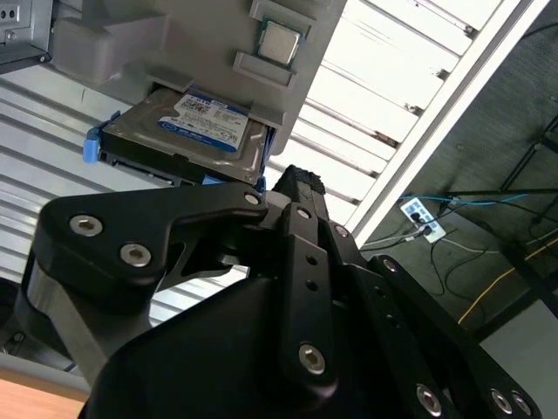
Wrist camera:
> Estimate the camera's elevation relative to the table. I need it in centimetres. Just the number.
35.5
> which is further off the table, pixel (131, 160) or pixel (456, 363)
pixel (456, 363)
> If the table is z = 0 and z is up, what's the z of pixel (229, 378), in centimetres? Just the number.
32.0
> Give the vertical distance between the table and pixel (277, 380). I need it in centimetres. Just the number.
32.0
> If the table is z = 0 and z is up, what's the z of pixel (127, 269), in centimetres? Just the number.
30.5
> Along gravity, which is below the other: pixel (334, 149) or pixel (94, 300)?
pixel (334, 149)
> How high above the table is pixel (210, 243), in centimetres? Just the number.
27.2
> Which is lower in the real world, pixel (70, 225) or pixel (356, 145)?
pixel (356, 145)
